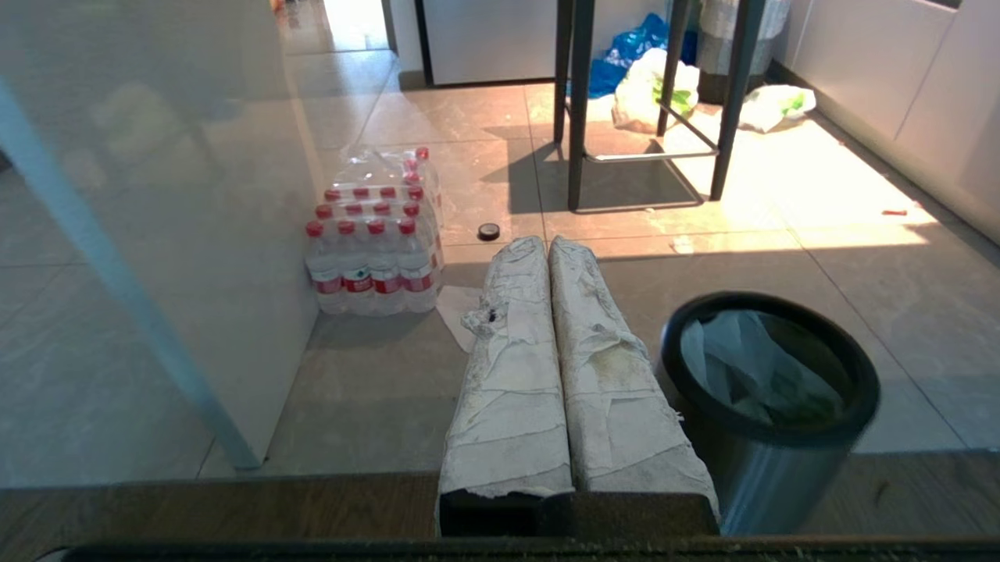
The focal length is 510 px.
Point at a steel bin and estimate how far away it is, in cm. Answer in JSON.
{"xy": [769, 460], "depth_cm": 47.7}
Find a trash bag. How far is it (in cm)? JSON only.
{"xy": [738, 375], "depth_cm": 63.9}
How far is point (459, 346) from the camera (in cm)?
101.0
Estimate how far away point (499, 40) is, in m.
2.05
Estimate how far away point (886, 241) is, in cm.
121.4
